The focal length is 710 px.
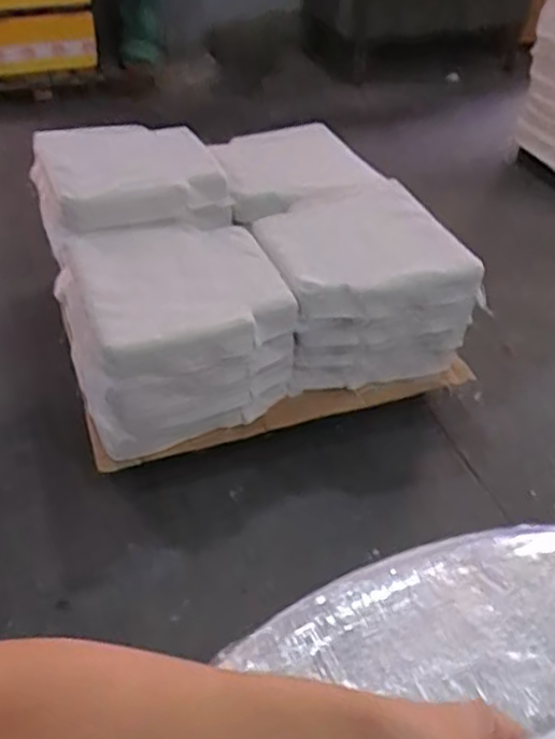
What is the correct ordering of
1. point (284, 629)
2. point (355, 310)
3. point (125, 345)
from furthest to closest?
point (355, 310), point (125, 345), point (284, 629)

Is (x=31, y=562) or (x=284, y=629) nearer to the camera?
(x=284, y=629)

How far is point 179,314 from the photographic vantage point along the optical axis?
160.9 centimetres

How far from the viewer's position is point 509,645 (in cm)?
73.6

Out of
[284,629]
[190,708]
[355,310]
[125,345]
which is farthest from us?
[355,310]

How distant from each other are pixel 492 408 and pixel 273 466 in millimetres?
701

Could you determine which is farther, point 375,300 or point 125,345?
point 375,300

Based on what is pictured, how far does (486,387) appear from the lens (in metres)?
2.152

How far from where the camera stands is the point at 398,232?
5.971 feet

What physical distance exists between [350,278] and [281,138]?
0.841m

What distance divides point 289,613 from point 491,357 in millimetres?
1569

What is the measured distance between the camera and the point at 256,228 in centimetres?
204.9

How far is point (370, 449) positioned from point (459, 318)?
0.429 metres

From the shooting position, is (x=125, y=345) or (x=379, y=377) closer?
(x=125, y=345)

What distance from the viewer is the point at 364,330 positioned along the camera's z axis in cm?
185.0

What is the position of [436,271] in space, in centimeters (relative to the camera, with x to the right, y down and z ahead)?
(40.1, -25.0, 179.8)

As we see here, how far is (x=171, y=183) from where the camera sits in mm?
2034

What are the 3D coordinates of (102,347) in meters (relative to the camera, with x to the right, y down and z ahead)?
(-0.414, -0.053, 1.655)

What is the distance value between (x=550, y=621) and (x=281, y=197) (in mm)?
1551

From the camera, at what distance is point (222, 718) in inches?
16.08

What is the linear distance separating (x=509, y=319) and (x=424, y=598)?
1711mm

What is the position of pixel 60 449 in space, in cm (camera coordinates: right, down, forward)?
(-57.8, 21.3, 186.8)

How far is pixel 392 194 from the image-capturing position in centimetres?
189.5
